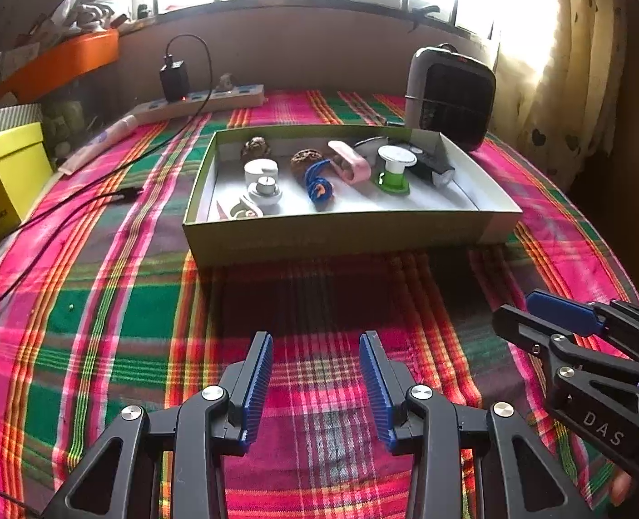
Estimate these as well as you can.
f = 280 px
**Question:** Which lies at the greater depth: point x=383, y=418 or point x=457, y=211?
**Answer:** point x=457, y=211

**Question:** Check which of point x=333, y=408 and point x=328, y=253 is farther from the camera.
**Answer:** point x=328, y=253

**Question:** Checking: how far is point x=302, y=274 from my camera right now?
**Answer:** 16.7 cm

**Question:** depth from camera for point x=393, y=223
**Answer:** 16.2 cm

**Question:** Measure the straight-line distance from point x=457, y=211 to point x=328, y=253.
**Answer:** 8.8 cm

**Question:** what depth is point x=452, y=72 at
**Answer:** 25.0 cm

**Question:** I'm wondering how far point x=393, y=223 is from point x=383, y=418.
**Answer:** 11.5 cm

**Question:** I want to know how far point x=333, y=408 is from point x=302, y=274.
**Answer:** 8.0 cm

